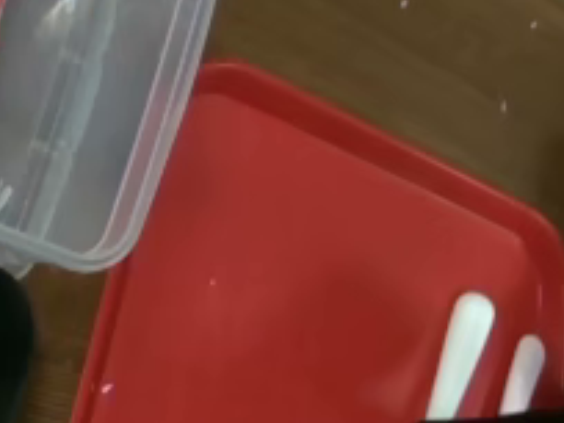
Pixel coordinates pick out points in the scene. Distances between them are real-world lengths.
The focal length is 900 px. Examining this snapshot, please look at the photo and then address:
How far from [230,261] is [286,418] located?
82 millimetres

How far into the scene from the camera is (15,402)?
350 mm

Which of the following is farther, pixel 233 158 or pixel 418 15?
pixel 418 15

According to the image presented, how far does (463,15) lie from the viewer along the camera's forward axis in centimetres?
57.0

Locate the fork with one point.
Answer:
(510, 399)

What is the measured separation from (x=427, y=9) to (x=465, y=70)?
0.04 meters

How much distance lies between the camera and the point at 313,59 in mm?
493

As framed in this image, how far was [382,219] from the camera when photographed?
50.0cm

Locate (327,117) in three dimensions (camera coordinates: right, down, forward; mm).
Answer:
(22, -49, 477)

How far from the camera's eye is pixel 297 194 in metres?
0.47

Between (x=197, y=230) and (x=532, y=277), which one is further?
(x=532, y=277)

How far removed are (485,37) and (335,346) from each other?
231mm

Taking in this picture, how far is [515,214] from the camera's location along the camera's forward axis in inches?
21.71

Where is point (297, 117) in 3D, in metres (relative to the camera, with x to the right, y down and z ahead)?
(0.006, -0.049, 0.473)

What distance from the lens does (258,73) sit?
1.480ft

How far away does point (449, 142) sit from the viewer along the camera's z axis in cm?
54.3

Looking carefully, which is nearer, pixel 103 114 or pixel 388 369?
pixel 103 114

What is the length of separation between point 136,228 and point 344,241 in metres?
0.20
